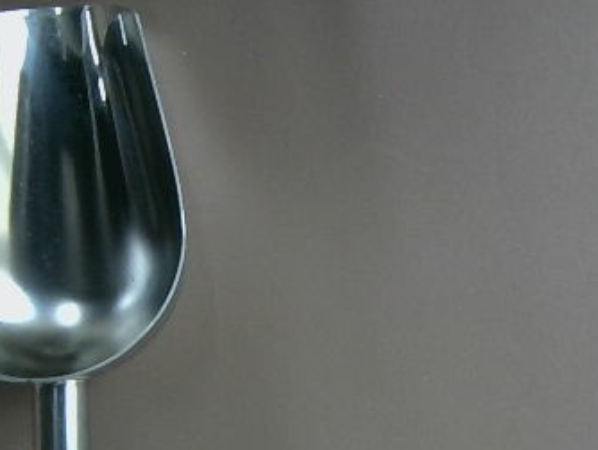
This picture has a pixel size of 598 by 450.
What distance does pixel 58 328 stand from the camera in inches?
13.29

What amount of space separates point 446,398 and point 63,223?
167 millimetres

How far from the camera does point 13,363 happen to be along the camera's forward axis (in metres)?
0.332

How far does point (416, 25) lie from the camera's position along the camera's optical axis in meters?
0.331

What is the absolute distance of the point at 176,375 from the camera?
33.4 cm

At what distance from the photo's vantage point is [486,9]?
0.328 metres

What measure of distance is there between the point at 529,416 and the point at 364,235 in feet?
0.324

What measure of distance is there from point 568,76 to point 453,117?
49 mm

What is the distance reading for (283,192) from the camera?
1.093 feet

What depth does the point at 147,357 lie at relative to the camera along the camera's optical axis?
0.336 m

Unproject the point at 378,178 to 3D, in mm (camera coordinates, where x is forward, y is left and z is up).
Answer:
(330, -32, 19)

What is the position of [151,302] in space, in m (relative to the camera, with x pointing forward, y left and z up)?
(0.336, 0.058, -0.031)

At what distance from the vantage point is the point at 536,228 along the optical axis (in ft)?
1.065

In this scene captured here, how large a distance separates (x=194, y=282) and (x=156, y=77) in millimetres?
82

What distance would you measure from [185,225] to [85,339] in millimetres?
60

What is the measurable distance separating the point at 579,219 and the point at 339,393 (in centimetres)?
11.9

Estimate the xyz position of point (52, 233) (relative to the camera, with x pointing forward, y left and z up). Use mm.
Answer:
(340, 96, -4)

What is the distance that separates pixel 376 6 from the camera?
33.3cm
